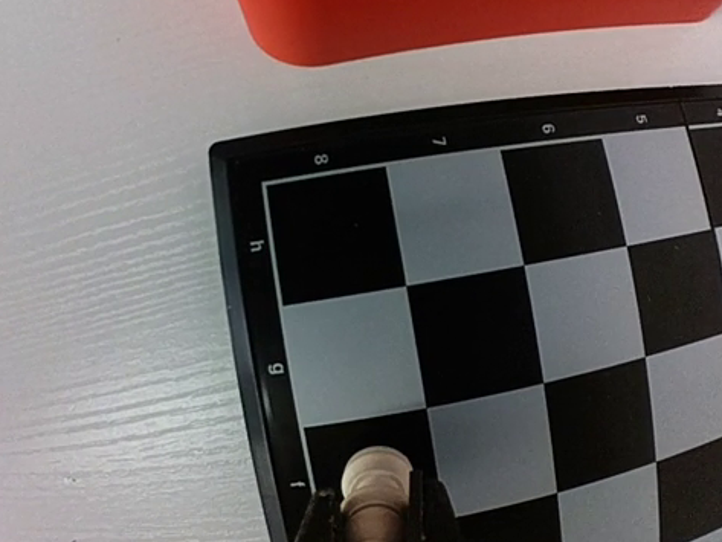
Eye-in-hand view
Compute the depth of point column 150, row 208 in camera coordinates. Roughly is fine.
15 centimetres
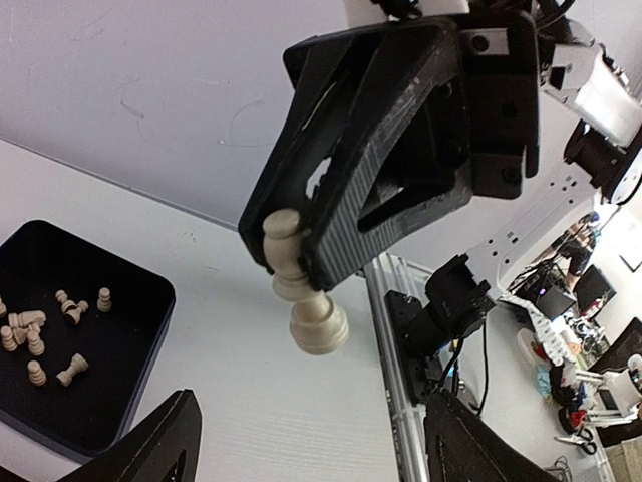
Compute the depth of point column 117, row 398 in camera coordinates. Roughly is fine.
25 centimetres
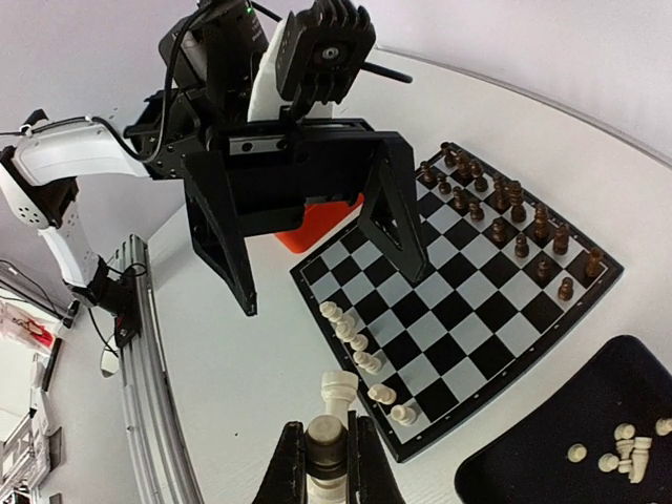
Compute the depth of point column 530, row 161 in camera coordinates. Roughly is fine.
40 centimetres
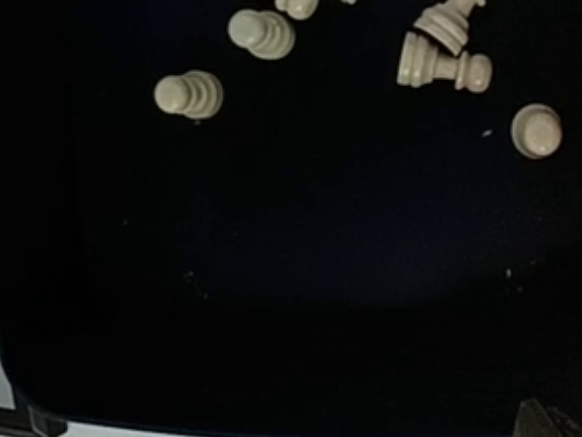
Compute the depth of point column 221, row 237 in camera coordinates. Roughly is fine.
23 centimetres
